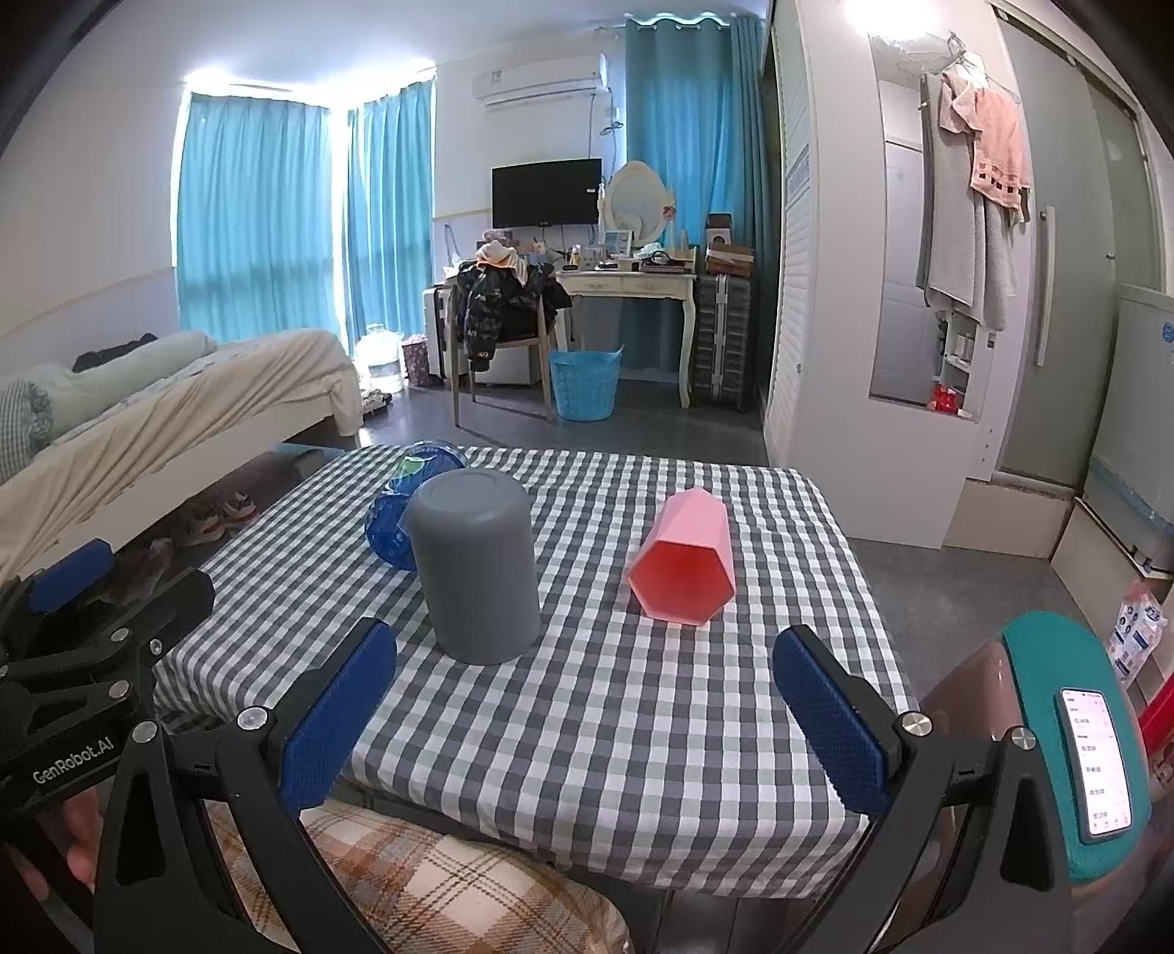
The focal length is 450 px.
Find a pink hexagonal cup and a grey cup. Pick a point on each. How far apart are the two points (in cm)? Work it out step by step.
Pink hexagonal cup: at (682, 558), depth: about 26.3 cm
Grey cup: at (477, 566), depth: about 22.2 cm
Offset across the image: about 11.2 cm
Depth offset = 26.3 - 22.2 = 4.1 cm
Total distance = sqrt(offset across the image^2 + depth offset^2) = sqrt(11.2^2 + 4.1^2) = 11.9 cm
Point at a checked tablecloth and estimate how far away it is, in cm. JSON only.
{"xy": [660, 698], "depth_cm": 23.0}
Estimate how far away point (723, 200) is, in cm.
210.8
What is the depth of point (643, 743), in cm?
20.4
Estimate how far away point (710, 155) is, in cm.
199.9
